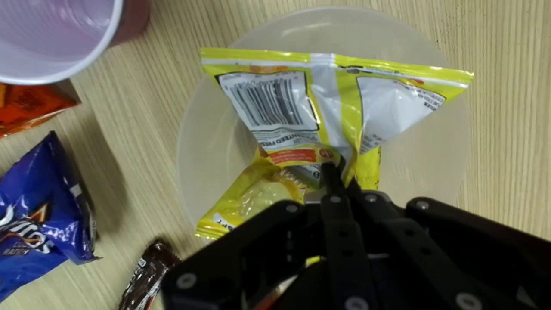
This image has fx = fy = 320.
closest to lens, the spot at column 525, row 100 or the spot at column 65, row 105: the spot at column 65, row 105
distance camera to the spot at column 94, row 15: 232 mm
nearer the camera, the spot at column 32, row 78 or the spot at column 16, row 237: the spot at column 32, row 78
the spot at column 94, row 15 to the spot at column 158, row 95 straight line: 71 mm
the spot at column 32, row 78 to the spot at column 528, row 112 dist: 388 mm
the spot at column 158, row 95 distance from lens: 263 mm
